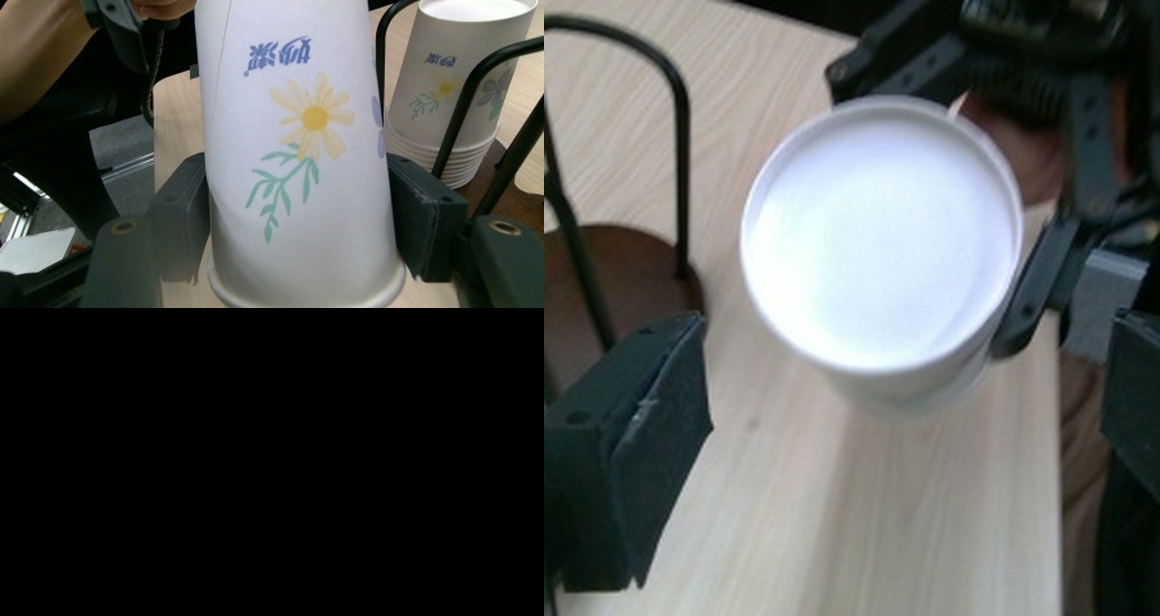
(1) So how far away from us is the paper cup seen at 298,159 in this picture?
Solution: 5.7 cm
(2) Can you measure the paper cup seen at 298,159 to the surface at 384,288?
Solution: 3.6 cm
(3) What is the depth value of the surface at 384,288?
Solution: 6.3 cm
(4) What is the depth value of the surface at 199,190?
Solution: 6.9 cm
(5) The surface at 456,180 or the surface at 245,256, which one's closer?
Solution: the surface at 245,256
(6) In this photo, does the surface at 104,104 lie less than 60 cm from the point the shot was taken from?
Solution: yes
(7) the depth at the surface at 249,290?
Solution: 6.1 cm
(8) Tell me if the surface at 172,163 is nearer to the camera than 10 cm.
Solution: no
